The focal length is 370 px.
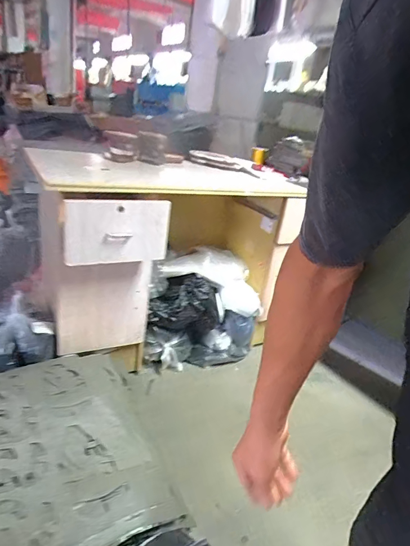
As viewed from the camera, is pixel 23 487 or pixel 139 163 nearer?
pixel 23 487

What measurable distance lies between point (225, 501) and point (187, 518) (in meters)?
0.221

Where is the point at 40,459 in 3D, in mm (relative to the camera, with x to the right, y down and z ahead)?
(-354, 400, 796)

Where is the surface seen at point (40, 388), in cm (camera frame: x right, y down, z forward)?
(-43.9, 30.7, 98.7)

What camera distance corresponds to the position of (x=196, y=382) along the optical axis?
145.3 cm

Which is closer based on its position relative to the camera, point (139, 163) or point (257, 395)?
point (257, 395)

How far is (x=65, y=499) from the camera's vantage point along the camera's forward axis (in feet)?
2.371

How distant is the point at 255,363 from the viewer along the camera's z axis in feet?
5.177

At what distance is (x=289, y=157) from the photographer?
5.242 ft

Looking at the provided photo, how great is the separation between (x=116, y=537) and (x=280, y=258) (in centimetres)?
104.9

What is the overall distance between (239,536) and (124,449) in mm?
389

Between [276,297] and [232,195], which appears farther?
[232,195]

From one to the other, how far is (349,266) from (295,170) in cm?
129.7

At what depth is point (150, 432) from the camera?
3.850 ft

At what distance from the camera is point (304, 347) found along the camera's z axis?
441 mm

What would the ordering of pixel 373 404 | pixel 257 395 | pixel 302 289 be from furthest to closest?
pixel 373 404 > pixel 257 395 > pixel 302 289

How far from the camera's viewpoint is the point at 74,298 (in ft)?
3.862

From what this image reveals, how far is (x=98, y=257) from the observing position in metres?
1.048

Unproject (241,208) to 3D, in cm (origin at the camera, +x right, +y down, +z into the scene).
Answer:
(13.6, -24.1, 138.3)

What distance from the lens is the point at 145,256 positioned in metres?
1.114

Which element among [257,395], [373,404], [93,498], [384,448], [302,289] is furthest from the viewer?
[373,404]

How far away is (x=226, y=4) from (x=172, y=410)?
144.2 cm

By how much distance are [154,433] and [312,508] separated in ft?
1.663
